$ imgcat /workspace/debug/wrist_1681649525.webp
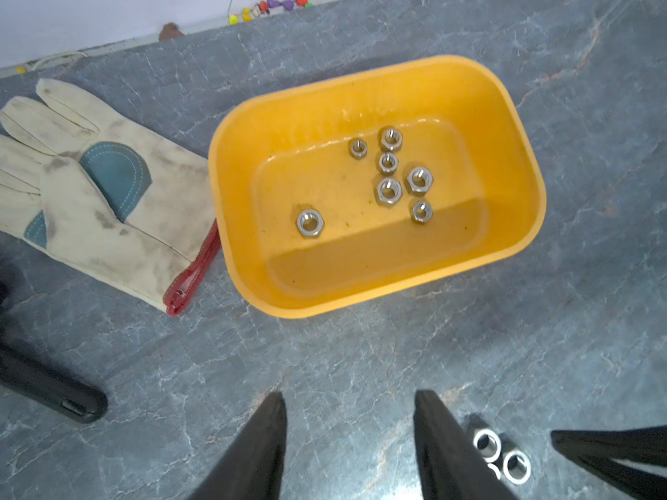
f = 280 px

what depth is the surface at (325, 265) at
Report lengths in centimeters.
approx. 26.6cm
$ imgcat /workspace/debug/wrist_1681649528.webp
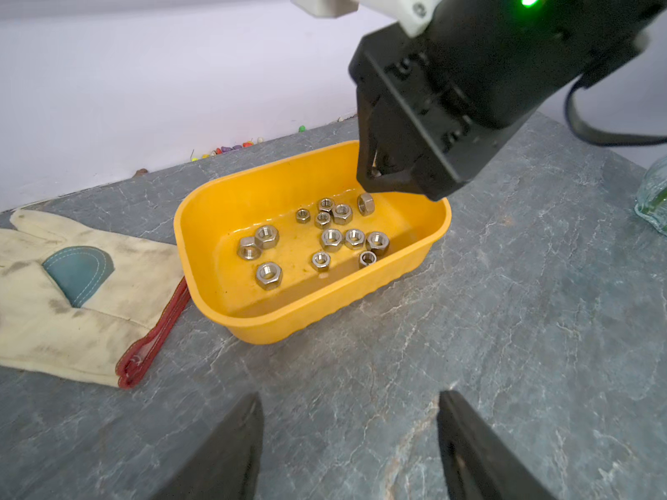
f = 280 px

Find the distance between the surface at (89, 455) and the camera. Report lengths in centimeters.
approx. 21.1cm
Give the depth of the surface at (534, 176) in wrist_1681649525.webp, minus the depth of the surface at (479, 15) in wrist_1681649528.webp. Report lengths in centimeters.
12.7cm
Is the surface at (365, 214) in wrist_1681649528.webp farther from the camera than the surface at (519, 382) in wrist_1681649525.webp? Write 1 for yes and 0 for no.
1
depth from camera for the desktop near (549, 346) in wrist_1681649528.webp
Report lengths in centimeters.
approx. 25.8cm
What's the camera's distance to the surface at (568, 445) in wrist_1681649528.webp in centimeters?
approx. 21.1cm
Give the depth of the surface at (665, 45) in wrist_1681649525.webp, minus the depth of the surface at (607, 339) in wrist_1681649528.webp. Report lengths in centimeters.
4.6cm
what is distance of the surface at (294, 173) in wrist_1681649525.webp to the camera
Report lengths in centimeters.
approx. 27.9cm
